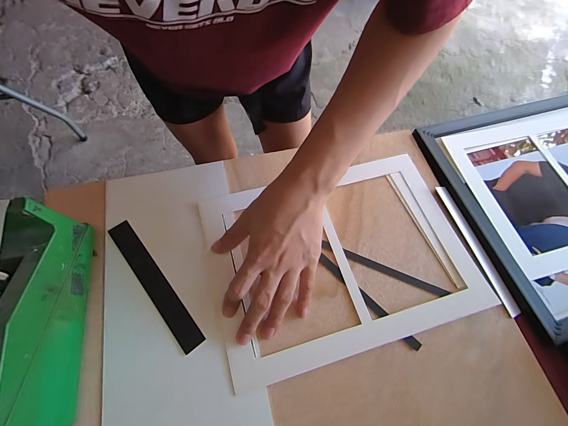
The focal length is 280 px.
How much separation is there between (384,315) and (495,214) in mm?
214

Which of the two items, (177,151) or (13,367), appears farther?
(177,151)

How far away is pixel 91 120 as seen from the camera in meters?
1.381

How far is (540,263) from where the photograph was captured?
350mm

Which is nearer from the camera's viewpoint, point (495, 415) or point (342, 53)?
point (495, 415)

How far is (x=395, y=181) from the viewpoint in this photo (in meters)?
0.394

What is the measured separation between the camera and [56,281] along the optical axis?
0.868ft

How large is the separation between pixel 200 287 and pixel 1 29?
7.968ft

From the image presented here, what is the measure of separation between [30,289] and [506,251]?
508mm

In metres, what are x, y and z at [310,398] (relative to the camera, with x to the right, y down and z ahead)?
(0.027, 0.186, 0.281)

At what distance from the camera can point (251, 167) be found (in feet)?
1.296

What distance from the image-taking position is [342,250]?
345mm

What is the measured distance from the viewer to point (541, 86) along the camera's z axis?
1621mm

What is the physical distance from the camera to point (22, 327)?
22.2 centimetres

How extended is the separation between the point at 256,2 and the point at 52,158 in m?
1.463

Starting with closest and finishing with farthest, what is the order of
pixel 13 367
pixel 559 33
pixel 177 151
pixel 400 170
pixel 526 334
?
pixel 13 367 < pixel 526 334 < pixel 400 170 < pixel 177 151 < pixel 559 33

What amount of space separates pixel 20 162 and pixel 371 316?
161.9cm

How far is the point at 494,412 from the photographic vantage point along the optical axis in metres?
0.282

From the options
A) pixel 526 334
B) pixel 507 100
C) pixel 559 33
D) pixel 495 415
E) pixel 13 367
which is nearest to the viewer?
pixel 13 367

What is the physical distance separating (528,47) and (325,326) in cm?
250.4

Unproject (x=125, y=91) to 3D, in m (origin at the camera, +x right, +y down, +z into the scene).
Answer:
(-0.840, -0.648, 1.489)

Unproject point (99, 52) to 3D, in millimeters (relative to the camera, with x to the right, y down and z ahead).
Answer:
(-1061, -923, 1610)
